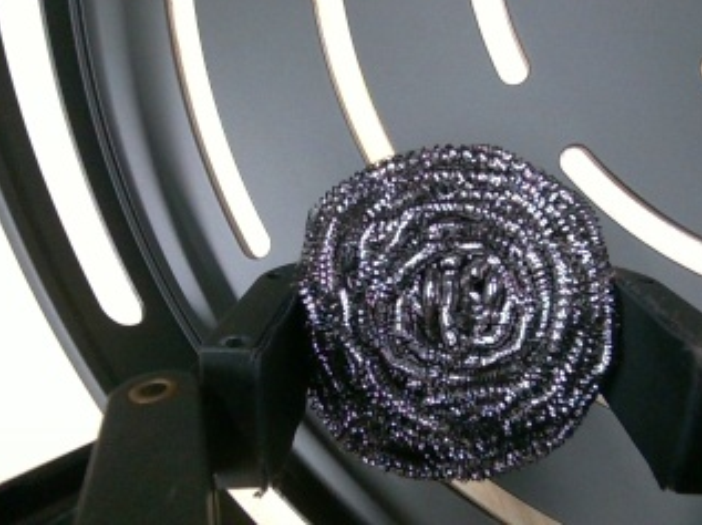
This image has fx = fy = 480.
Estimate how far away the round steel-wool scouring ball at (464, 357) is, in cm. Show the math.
Real size ≈ 5.6 cm
Edges: (439, 147), (479, 476)
Apparent size = √((479 − 439)² + (476 − 147)²) = 331 px
Depth = focal length × real size ÷ apparent size = 480 × 5.6 ÷ 331 = 8.1 cm
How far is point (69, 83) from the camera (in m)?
0.14
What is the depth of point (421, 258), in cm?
7.8
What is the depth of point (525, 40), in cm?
12.5
